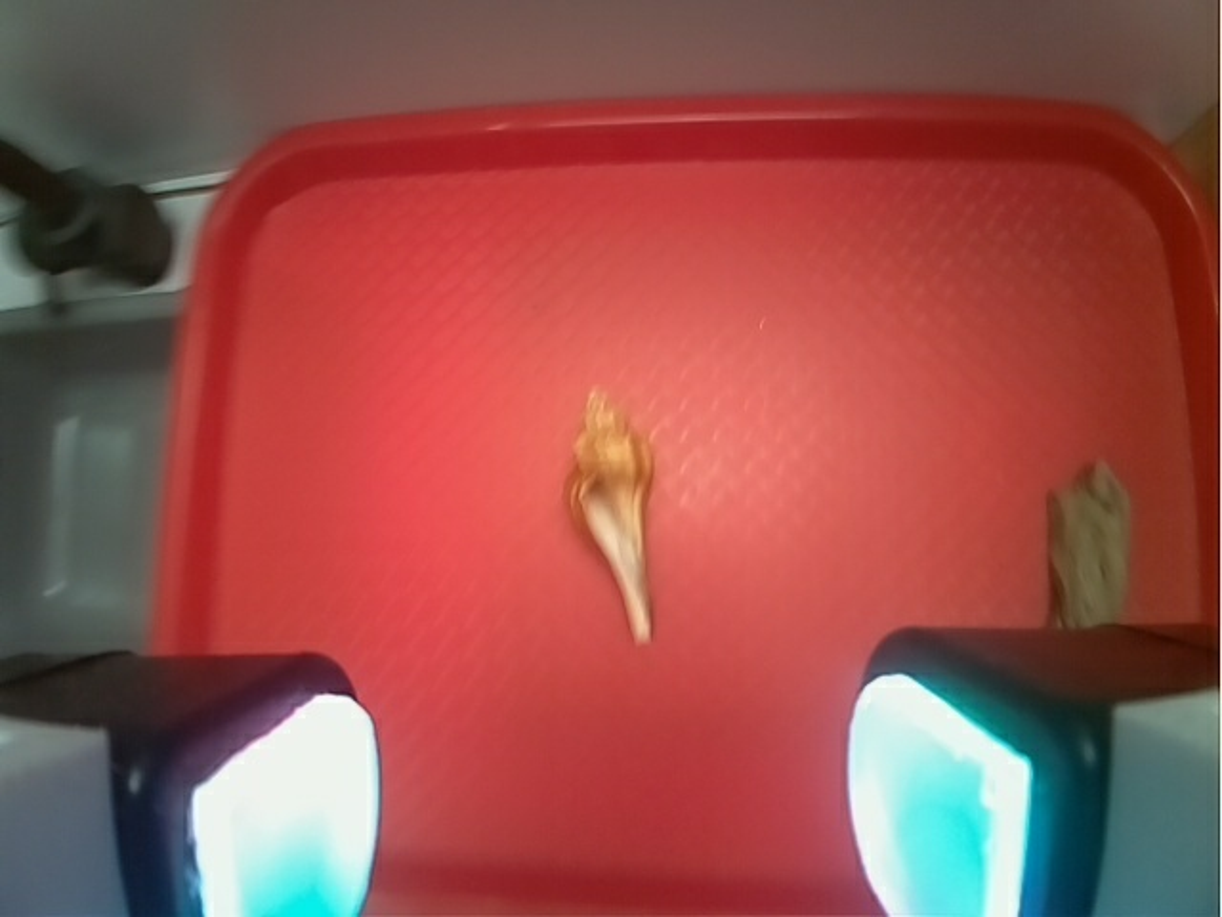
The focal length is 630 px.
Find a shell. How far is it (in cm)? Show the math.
Location: (611, 501)
Edge pixels: (577, 516), (644, 516)
Span in pixels = 644 − 577 = 67 px
Physical span ≈ 2.5 cm
Distance from the camera = focal length × physical span ÷ span in pixels = 630 × 2.5 ÷ 67 = 23.5 cm
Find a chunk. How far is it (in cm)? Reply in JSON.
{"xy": [1091, 543], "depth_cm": 21.9}
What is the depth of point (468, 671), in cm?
23.7
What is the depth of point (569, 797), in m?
0.229
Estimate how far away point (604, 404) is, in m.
0.243
